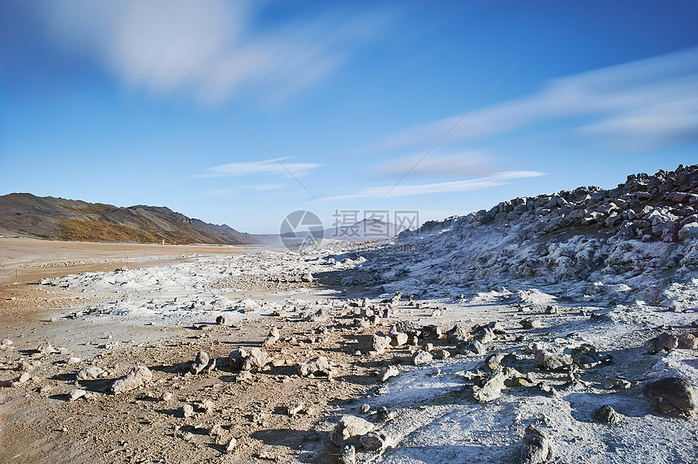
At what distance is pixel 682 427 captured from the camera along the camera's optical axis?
130 inches

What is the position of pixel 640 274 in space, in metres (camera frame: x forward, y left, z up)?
(9.54, -7.00, -1.02)

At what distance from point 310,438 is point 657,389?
3313 millimetres

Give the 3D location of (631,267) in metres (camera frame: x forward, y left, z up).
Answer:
(9.94, -7.07, -0.88)

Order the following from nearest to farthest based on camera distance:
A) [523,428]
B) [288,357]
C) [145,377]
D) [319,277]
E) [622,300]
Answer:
1. [523,428]
2. [145,377]
3. [288,357]
4. [622,300]
5. [319,277]

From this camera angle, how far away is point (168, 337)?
7.65m

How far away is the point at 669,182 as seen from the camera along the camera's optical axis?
13.8 m

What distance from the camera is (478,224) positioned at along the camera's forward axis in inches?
816

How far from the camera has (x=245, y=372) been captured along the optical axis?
18.1ft

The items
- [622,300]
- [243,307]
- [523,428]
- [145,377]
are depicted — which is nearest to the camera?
[523,428]

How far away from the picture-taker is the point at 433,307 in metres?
10.0

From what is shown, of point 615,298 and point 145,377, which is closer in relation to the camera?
point 145,377

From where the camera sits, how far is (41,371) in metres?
5.87

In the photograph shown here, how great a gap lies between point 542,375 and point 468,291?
23.5ft

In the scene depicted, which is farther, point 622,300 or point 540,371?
point 622,300

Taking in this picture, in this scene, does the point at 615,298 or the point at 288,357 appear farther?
the point at 615,298

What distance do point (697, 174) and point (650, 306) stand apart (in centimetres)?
927

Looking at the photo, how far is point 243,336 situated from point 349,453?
4.80 metres

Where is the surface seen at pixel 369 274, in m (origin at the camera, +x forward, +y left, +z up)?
(17.47, -0.91, -1.87)

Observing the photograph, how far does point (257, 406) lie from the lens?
15.2ft

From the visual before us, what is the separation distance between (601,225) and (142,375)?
1343cm

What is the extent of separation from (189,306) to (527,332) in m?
7.93

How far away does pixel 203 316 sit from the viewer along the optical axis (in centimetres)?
919
